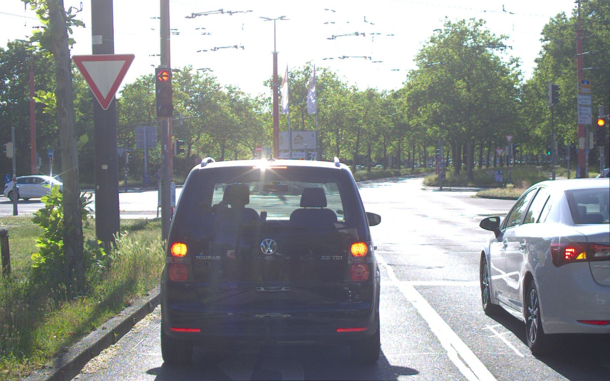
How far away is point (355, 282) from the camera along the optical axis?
26.4ft

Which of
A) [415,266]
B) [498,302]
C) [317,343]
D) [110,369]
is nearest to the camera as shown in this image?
[317,343]

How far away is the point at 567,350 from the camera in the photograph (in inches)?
345

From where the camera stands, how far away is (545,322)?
8964mm

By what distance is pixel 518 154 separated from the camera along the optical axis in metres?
74.8

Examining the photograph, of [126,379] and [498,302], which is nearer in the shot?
[126,379]

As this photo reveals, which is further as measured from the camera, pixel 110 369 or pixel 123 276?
pixel 123 276

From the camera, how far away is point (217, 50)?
3335cm

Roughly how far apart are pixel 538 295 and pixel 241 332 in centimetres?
278

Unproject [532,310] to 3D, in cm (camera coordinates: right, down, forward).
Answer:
(200, 108, 951)

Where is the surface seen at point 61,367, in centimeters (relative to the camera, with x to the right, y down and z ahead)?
(-175, 131, 790)

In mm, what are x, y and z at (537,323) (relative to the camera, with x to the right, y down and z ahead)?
(2015, 1164, 9342)

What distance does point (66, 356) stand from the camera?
8.28 metres

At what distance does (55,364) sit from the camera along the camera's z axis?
789 centimetres

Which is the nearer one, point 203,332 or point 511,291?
point 203,332

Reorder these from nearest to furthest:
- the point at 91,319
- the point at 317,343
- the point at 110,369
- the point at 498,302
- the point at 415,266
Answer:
the point at 317,343 → the point at 110,369 → the point at 91,319 → the point at 498,302 → the point at 415,266

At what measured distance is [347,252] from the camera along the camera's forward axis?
7.98m

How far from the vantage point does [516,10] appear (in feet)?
112

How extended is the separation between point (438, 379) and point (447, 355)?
104 cm

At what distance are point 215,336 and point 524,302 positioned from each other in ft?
10.7

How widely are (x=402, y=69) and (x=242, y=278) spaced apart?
3361 cm

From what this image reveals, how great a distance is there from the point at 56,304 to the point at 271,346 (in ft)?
9.85

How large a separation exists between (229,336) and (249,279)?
44 centimetres
